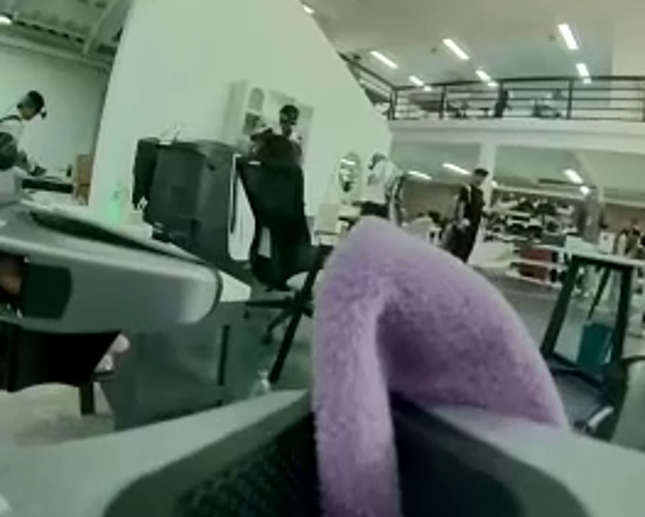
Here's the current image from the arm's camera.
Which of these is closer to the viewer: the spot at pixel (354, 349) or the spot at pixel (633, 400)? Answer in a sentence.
Weighing the spot at pixel (354, 349) against the spot at pixel (633, 400) for camera distance, the nearer is the spot at pixel (354, 349).

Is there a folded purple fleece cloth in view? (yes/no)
yes

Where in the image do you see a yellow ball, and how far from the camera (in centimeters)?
I can't spot any yellow ball.

